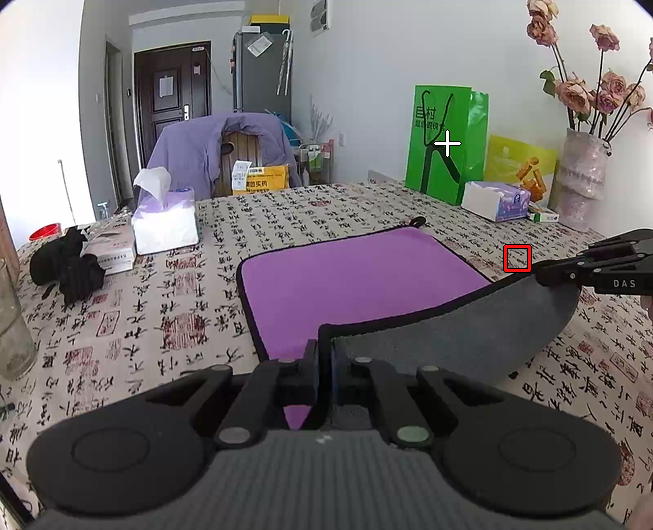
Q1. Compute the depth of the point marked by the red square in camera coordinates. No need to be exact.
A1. 42 cm or so.

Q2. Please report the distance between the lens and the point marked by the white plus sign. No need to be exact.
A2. It's about 60 cm away.

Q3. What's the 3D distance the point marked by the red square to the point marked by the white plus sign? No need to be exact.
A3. Roughly 33 cm.

